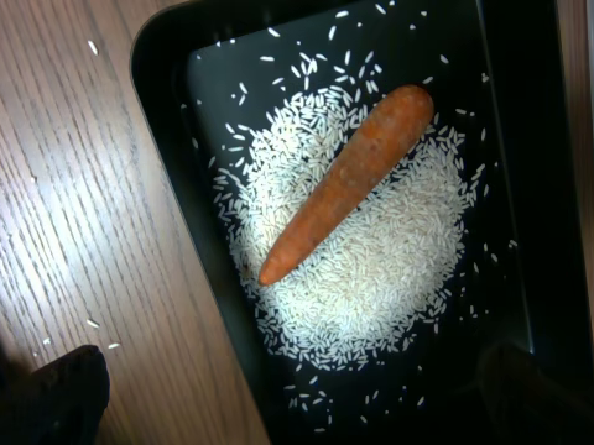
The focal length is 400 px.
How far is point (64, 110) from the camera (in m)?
0.203
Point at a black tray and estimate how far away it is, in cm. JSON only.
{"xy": [531, 296], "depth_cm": 25.1}
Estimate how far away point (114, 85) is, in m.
0.203
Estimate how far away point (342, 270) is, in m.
0.236
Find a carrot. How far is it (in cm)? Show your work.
Pixel: (389, 134)
Endpoints: (259, 283), (424, 91)
Apparent size = sqrt((424 - 259)**2 + (283 - 91)**2) = 253 px
Physical size ~ 12.9 cm
Depth = focal length * physical size / apparent size = 400 * 12.9 / 253 = 20.4 cm
